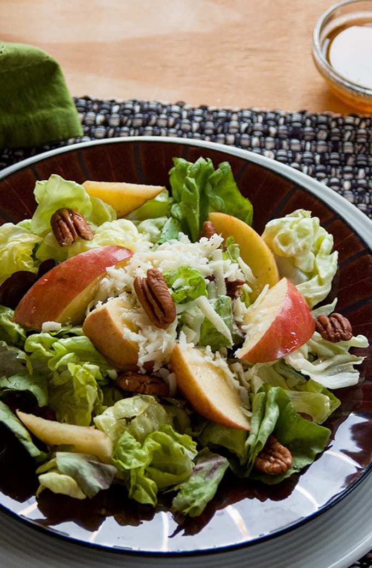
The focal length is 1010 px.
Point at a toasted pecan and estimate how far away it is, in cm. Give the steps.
Location: (155, 298)
Endpoints: (146, 271), (167, 326)
Apparent size = √((167 - 146)² + (326 - 271)²) = 59 px
True size ≈ 2.9 cm
Depth = focal length × true size / apparent size = 1010 × 2.9 / 59 = 49.6 cm
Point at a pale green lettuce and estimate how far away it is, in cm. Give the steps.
Location: (303, 253)
Endpoints: (284, 217), (324, 297)
Apparent size = √((324 - 284)² + (297 - 217)²) = 89 px
True size ≈ 4.9 cm
Depth = focal length × true size / apparent size = 1010 × 4.9 / 89 = 55.6 cm
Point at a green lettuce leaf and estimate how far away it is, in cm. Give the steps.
Location: (262, 427)
Endpoints: (201, 442), (326, 428)
Apparent size = √((326 - 201)² + (442 - 428)²) = 126 px
True size ≈ 6.0 cm
Depth = focal length × true size / apparent size = 1010 × 6.0 / 126 = 48.1 cm
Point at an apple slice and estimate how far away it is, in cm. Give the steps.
Location: (68, 287)
Endpoints: (19, 323), (123, 246)
Apparent size = √((123 - 19)² + (323 - 246)²) = 129 px
True size ≈ 6.5 cm
Depth = focal length × true size / apparent size = 1010 × 6.5 / 129 = 50.9 cm
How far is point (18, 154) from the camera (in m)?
0.657
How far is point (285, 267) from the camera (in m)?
0.561
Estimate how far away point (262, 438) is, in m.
0.466
